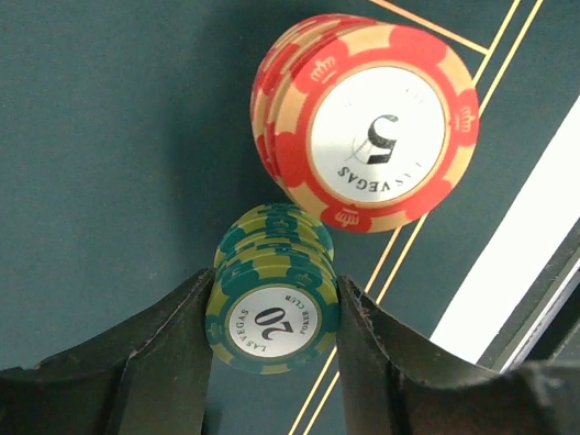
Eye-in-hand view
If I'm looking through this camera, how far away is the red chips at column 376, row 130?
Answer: 3 in
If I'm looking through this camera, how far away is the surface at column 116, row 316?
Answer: 7 in
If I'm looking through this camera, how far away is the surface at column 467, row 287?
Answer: 7 in
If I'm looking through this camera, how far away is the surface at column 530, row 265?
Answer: 7 in
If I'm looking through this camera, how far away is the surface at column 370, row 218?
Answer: 4 in
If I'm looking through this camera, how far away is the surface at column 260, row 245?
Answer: 5 in
